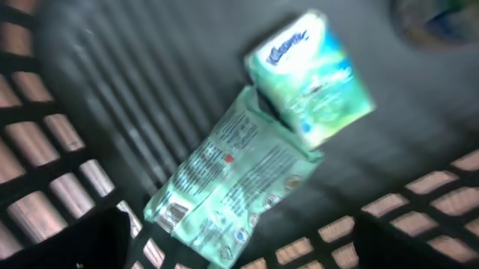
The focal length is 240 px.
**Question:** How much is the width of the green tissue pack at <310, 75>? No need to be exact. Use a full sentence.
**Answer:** The span of the green tissue pack at <310, 75> from edge to edge is 5 cm.

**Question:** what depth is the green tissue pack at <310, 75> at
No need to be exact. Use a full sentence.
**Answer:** The distance from the camera to the green tissue pack at <310, 75> is 15 cm.

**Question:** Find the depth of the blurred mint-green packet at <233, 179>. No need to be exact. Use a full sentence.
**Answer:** The z-distance from the camera to the blurred mint-green packet at <233, 179> is 17 cm.

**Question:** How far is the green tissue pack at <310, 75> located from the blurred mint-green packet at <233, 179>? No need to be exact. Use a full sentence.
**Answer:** From the green tissue pack at <310, 75> to the blurred mint-green packet at <233, 179> it is 8 cm.

